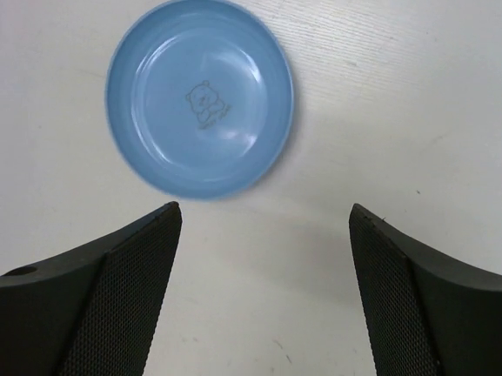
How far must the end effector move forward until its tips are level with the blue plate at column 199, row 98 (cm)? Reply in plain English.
About 20.5 centimeters.
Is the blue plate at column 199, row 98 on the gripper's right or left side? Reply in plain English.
Confirmed: left.
